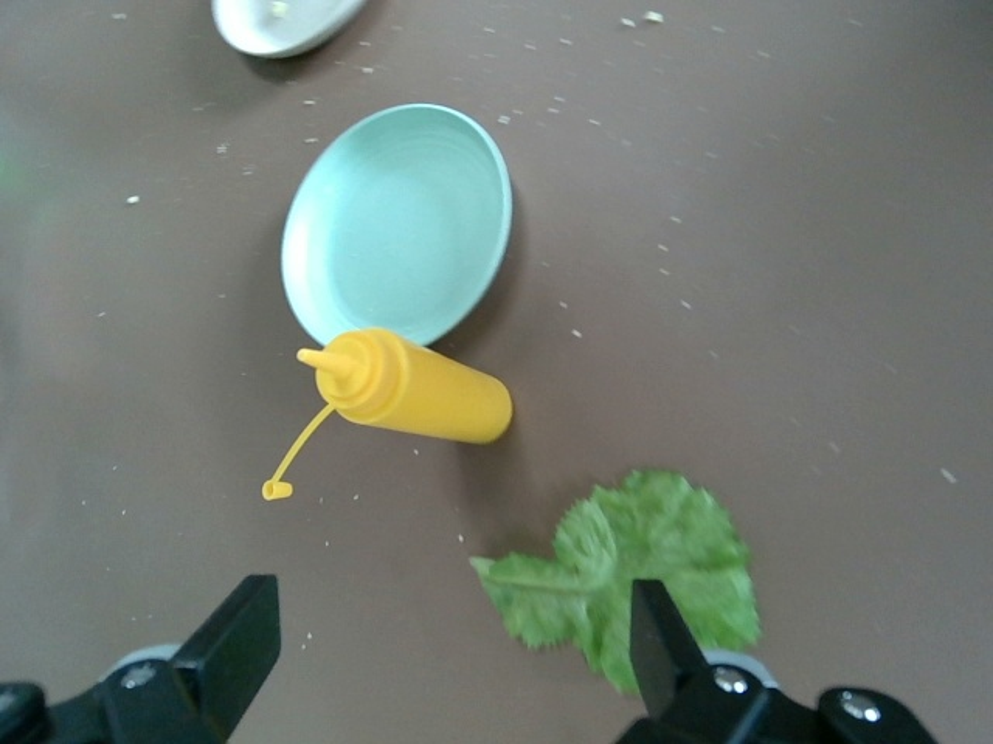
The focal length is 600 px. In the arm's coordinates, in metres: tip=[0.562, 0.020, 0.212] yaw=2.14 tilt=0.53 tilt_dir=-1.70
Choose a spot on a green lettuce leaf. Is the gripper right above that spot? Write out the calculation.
Green lettuce leaf: at (653, 527)
Where the gripper would land: (627, 543)
Gap right in the image ≈ 0.015 m
Gap up in the image ≈ 0.009 m
Image right, in the arm's axes = (cos(yaw), sin(yaw)) = (cos(2.14), sin(2.14)) = (-0.539, 0.842)
Image up, in the arm's axes = (-sin(yaw), cos(yaw)) = (-0.842, -0.539)
Move = gap right × image right + gap up × image up = 0.015 × (-0.539, 0.842) + 0.009 × (-0.842, -0.539) = (-0.016, 0.008) m
Goal = tip + move = (0.562, 0.020) + (-0.016, 0.008) = (0.546, 0.028) m
Distance to move = √((-0.016)² + 0.008²) = 0.018 m
Lined up (within 0.02 m)? 0.018 < 0.02, so yes
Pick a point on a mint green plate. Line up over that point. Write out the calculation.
Mint green plate: at (397, 223)
Where the gripper would land: (627, 543)
Gap right in the image ≈ -0.164 m
Gap up in the image ≈ 0.239 m
Image right, in the arm's axes = (cos(yaw), sin(yaw)) = (cos(2.14), sin(2.14)) = (-0.539, 0.842)
Image up, in the arm's axes = (-sin(yaw), cos(yaw)) = (-0.842, -0.539)
Move = gap right × image right + gap up × image up = -0.164 × (-0.539, 0.842) + 0.239 × (-0.842, -0.539) = (-0.113, -0.267) m
Goal = tip + move = (0.562, 0.020) + (-0.113, -0.267) = (0.449, -0.247) m
Distance to move = √((-0.113)² + (-0.267)²) = 0.290 m
Lined up before the move (within 0.02 m)? 0.290 ≥ 0.02, so no
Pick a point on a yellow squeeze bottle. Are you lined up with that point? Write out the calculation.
Yellow squeeze bottle: at (380, 380)
Where the gripper would land: (627, 543)
Gap right in the image ≈ -0.076 m
Gap up in the image ≈ 0.080 m
Image right, in the arm's axes = (cos(yaw), sin(yaw)) = (cos(2.14), sin(2.14)) = (-0.539, 0.842)
Image up, in the arm's axes = (-sin(yaw), cos(yaw)) = (-0.842, -0.539)
Move = gap right × image right + gap up × image up = -0.076 × (-0.539, 0.842) + 0.080 × (-0.842, -0.539) = (-0.026, -0.107) m
Goal = tip + move = (0.562, 0.020) + (-0.026, -0.107) = (0.536, -0.087) m
Distance to move = √((-0.026)² + (-0.107)²) = 0.110 m
Lined up (within 0.02 m)? 0.110 ≥ 0.02, so no
